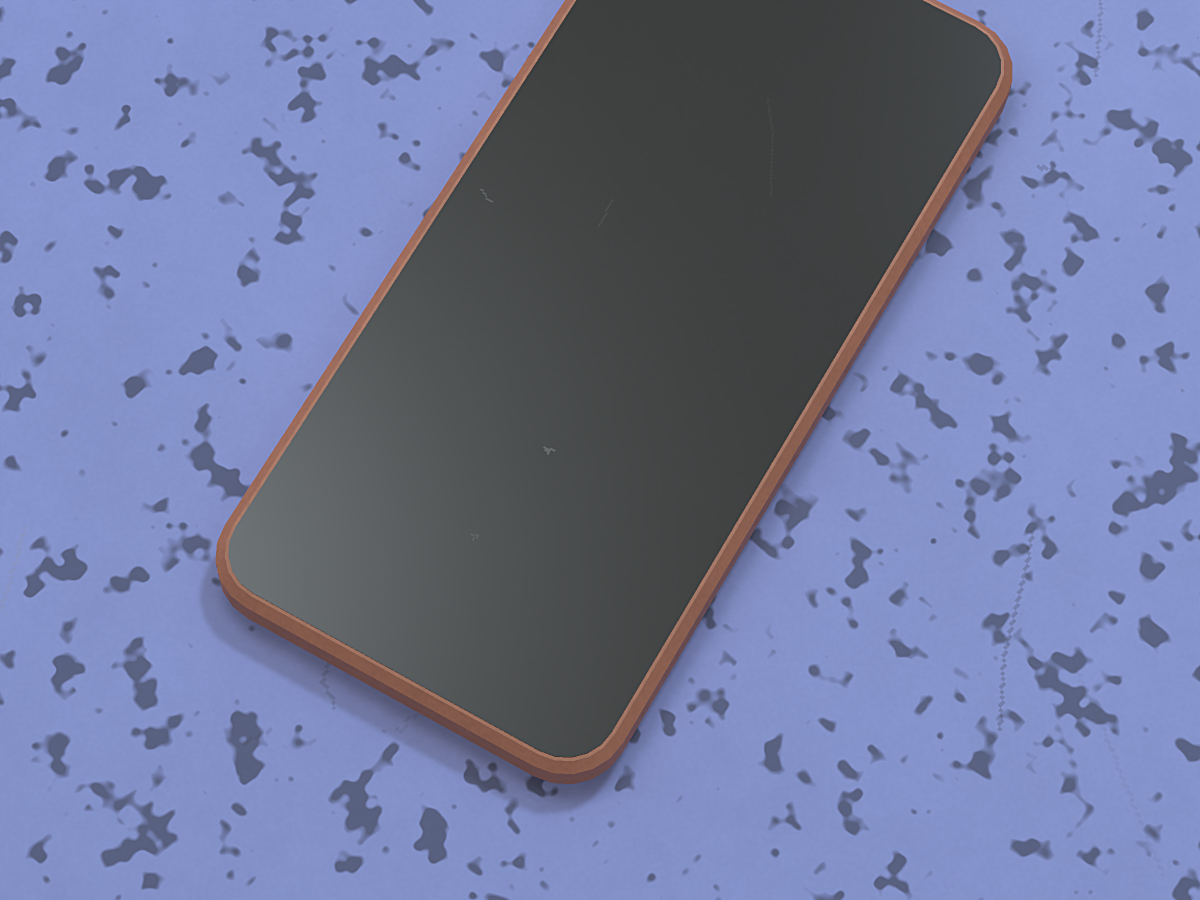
Question: What's the range from the camera to the spot at pixel (591, 192)? Give it in cm.
Answer: About 60.8 cm.

Question: how far away is the spot at pixel (915, 109) from the camera in this shot
Give it in cm.
Answer: About 61.4 cm from the camera.

Question: What's the depth to the phone at (608, 357)? Give it in cm.
Answer: 59.8 cm.

Question: Checking: how far is the spot at pixel (800, 89) from the phone at (608, 357)? Give it in cm.
Answer: Estimated: 5.5 cm.

Question: How far apart are the spot at pixel (1105, 481) and the spot at pixel (915, 109) in real space, point to point? Give it in cm.
Answer: roughly 6.6 cm

Question: Please report the distance between the lens and the spot at pixel (800, 89). Give it in cm.
Answer: About 61.5 cm.

